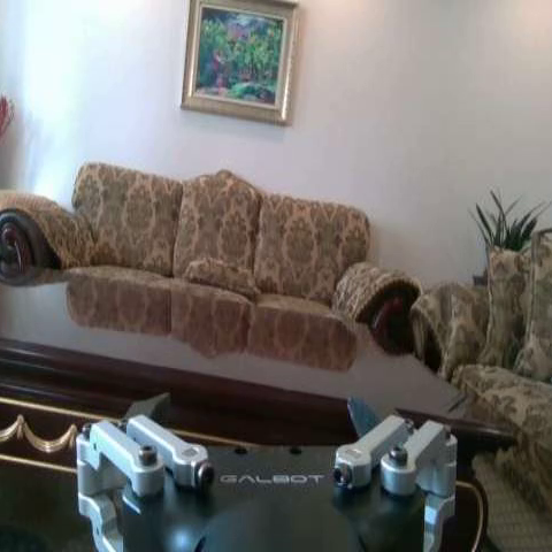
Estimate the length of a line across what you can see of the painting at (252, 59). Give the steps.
Actual span ≈ 79.3 cm
Endpoints: (186, 54), (293, 63)
Span in the image = √((293 - 186)² + (63 - 54)²) = 107 px
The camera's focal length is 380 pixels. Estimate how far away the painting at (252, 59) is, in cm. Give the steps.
Distance = focal length · actual span / span in the image = 380 · 79.3 / 107 = 281.6 cm
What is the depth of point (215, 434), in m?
0.770
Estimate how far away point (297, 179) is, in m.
2.829
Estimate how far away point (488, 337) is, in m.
1.529
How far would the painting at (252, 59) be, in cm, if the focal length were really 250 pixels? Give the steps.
Distance = focal length · actual span / span in the image = 250 · 79.3 / 107 = 185.3 cm
